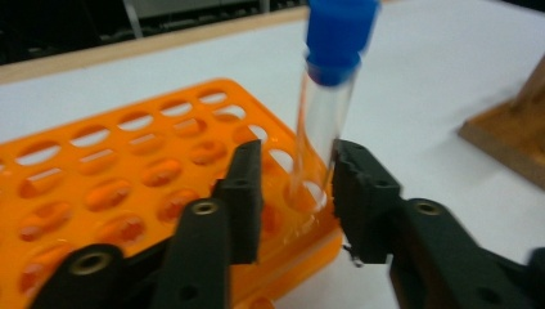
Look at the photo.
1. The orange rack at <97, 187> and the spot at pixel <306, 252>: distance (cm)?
Roughly 9.1 cm.
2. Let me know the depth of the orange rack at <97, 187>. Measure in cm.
Roughly 11.7 cm.
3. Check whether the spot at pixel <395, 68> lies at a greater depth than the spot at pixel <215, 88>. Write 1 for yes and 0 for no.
1
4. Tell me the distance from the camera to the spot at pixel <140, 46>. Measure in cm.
Roughly 36.4 cm.
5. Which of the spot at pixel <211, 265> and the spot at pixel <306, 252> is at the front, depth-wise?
The spot at pixel <211, 265>.
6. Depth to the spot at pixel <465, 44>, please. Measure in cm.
Roughly 33.7 cm.
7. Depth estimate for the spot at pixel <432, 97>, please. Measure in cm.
Roughly 25.5 cm.
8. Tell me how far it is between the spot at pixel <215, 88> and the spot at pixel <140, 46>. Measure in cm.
Roughly 25.5 cm.
